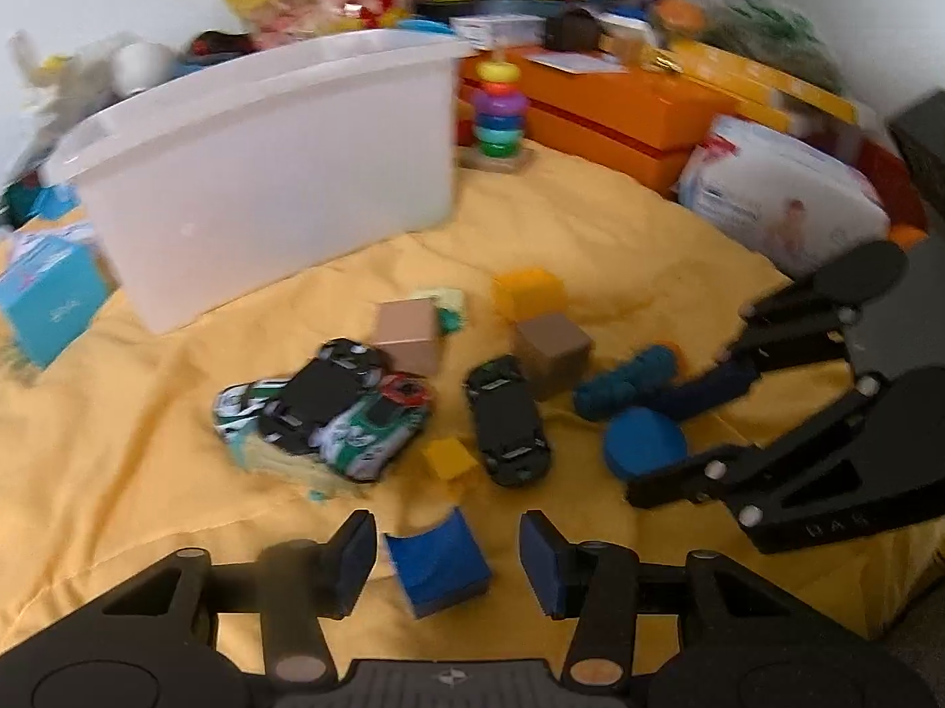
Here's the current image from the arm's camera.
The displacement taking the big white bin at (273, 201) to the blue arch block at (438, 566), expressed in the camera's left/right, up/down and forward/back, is 0.100 m to the right, 0.179 m down and 0.096 m back.
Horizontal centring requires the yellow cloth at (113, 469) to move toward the right.
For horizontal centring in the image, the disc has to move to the left.
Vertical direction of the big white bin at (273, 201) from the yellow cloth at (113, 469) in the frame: up
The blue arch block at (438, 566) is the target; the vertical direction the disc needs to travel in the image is down.
